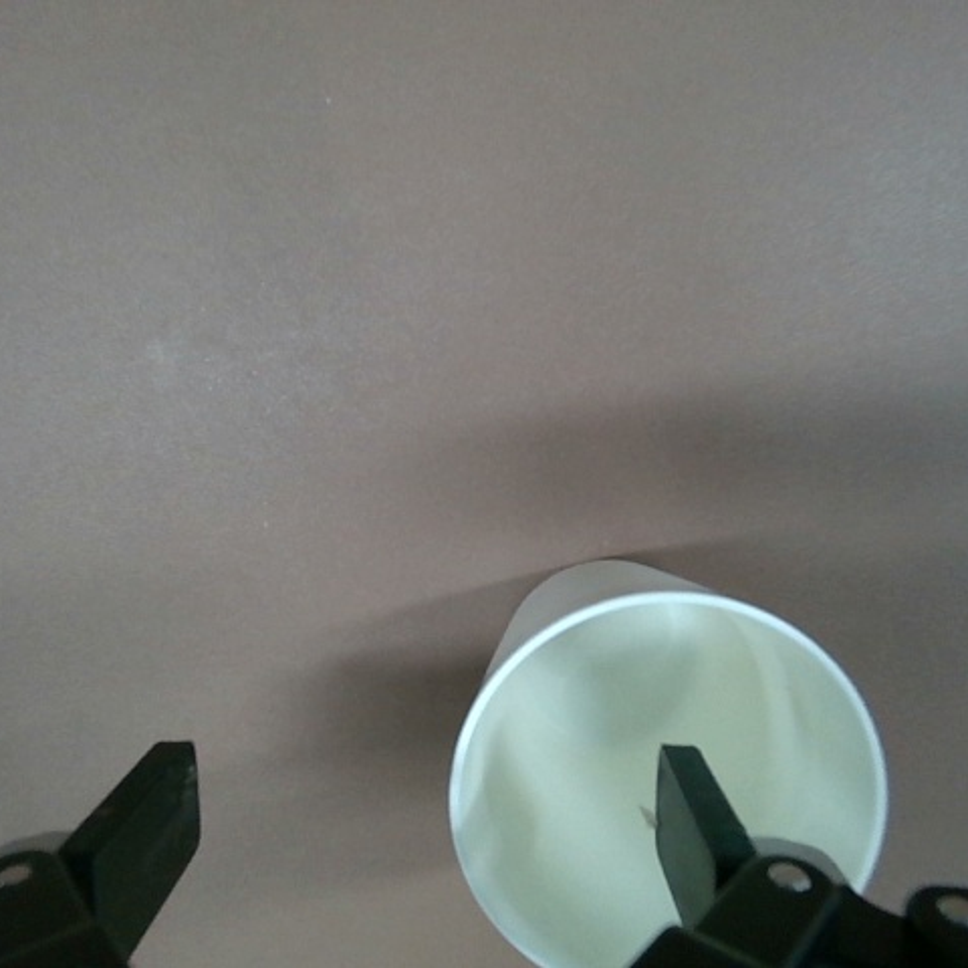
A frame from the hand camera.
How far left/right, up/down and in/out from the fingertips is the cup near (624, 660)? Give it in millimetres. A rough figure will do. 51 right, 11 up, 54 forward
